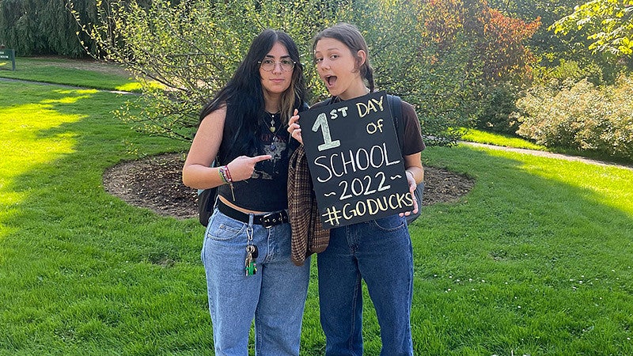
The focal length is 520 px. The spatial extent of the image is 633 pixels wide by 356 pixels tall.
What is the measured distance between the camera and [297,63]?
7.36 feet

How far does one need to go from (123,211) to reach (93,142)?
4.07 meters

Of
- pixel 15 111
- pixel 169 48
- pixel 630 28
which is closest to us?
pixel 169 48

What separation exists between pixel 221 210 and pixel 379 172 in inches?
27.6

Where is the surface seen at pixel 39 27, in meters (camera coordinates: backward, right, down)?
(-22.92, -12.33, -6.70)

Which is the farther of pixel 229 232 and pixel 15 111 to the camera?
pixel 15 111

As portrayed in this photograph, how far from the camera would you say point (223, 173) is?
2051 millimetres

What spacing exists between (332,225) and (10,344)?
8.10 ft

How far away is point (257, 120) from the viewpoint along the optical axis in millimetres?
2207

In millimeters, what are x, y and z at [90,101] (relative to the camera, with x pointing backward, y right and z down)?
(-14414, -6314, -2134)

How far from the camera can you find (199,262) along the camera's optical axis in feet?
15.4

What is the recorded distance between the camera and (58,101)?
14.2 meters

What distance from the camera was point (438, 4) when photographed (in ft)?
52.2

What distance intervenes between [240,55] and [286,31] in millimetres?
628

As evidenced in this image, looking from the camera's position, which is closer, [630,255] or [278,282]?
[278,282]

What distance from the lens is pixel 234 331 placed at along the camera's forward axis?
7.36 ft

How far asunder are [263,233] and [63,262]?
120 inches

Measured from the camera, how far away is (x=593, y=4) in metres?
8.40

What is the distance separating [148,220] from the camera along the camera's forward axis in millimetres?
5762

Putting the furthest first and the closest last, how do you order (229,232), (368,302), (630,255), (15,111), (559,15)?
(559,15), (15,111), (630,255), (368,302), (229,232)

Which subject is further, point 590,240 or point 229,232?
point 590,240

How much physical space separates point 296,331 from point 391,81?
5.10 meters

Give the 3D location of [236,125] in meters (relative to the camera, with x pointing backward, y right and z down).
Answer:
(-2.15, -0.33, -0.22)
